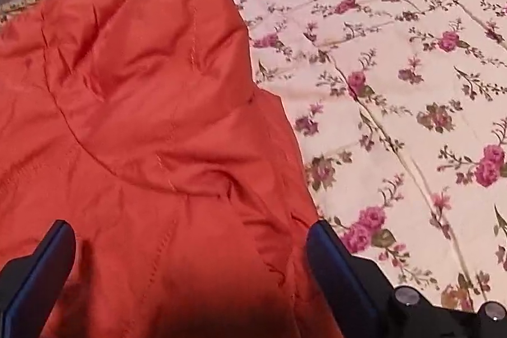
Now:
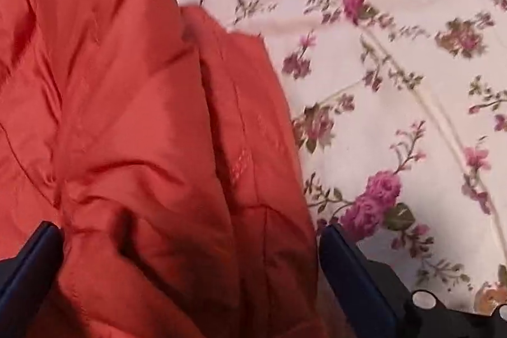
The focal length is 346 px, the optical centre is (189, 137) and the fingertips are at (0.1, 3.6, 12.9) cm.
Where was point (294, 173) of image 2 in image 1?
[308, 201]
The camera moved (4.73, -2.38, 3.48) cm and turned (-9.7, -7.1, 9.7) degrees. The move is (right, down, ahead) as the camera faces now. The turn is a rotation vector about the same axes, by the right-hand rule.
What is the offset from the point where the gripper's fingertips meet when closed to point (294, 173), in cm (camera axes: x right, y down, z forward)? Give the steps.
Same point in image 1: (308, 201)
Lens distortion: small
With the camera's turn undone = (308, 201) rotated by (9.7, 7.1, -9.7) degrees = (361, 118)
Disparity in x = 361 - 294 = 67 px
Pixels from centre = 361 - 189 = 172 px
Depth = (focal length · move right - pixels from centre · move ahead) / disparity = (346 · 4.73 - 172 · 3.48) / 67 = (1636.58 - 598.56) / 67 = 1038.02 / 67 = 15.5 cm
Right of the camera ≈ 4.9 cm
Down from the camera ≈ 1.7 cm
Offset = (right, down, depth) - fingertips = (4.9, 1.7, 15.5) - (0.1, 3.6, 12.9) = (4.8, -1.9, 2.6) cm
Would closing now pinch that exact spot? no
